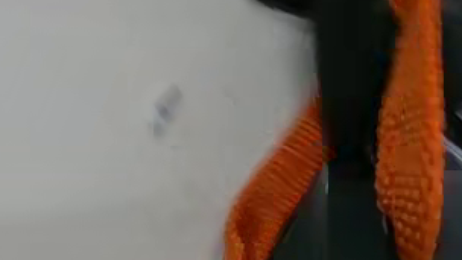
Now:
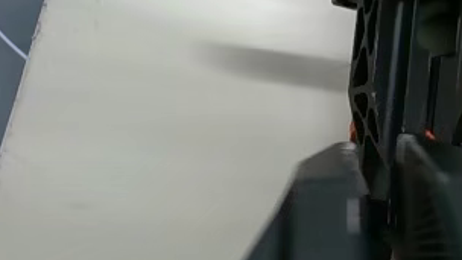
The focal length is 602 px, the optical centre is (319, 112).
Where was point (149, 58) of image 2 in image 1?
out of view
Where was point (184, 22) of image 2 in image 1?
out of view
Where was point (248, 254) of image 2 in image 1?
on the gripper
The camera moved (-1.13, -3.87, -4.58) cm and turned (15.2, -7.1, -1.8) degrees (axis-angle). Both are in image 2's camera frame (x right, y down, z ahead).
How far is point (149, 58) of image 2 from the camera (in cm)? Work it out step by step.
Match in image 1: out of view, so can't triangulate
Estimated depth ≈ 21.5 cm
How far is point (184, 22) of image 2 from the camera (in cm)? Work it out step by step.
Match in image 1: out of view, so can't triangulate
Estimated depth ≈ 23.3 cm
